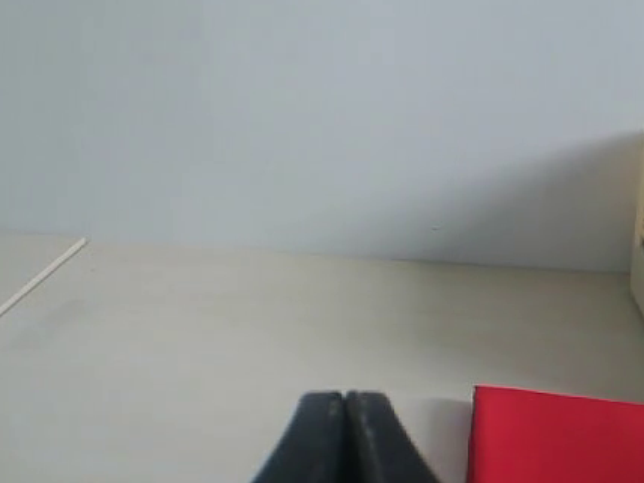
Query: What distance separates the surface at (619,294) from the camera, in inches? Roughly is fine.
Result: 25
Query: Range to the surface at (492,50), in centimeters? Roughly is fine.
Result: 59
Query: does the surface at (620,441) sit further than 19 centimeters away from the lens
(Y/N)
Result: Y
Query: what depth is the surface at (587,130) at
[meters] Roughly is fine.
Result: 0.60
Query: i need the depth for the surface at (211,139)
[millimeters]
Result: 662
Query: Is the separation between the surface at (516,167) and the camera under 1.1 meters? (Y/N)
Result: Y
